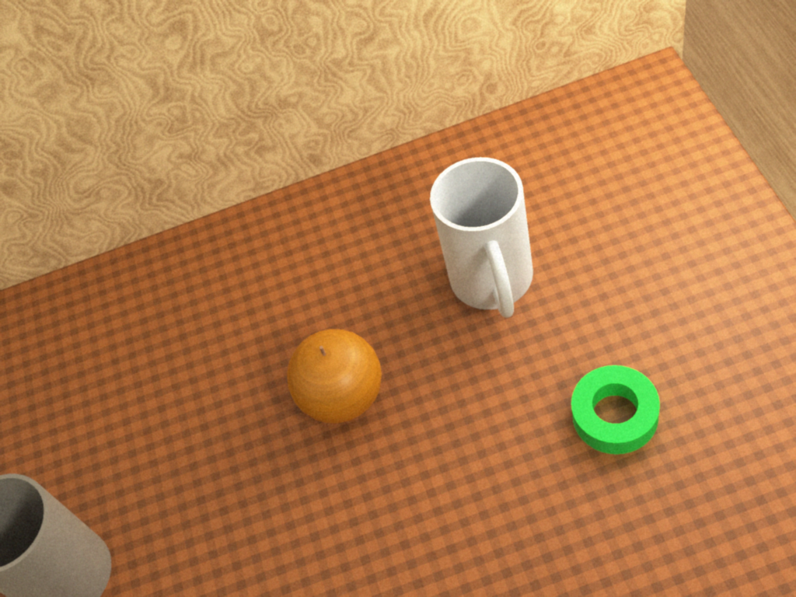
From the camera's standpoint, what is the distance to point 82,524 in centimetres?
73.9

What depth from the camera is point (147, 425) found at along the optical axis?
82.4cm

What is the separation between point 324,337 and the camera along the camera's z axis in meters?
0.765

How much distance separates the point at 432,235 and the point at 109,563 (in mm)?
357

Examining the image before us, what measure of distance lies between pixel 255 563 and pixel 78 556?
0.120 m

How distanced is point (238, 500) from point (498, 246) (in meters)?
0.265

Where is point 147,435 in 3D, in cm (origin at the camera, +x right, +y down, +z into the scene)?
(-19.4, 10.6, 81.9)

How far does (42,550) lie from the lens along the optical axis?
67.7cm

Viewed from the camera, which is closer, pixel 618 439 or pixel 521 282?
pixel 618 439

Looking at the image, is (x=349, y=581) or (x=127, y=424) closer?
(x=349, y=581)

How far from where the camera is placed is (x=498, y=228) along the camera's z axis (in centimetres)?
74.3

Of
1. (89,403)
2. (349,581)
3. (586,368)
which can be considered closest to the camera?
(349,581)

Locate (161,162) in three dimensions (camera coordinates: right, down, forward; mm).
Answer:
(-194, -112, 866)

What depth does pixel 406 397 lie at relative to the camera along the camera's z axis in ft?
2.614

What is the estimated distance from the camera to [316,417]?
0.767 metres

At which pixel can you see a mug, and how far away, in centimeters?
(486, 246), 75.1 centimeters

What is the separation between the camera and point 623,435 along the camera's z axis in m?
0.729

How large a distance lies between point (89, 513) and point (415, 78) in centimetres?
43.1
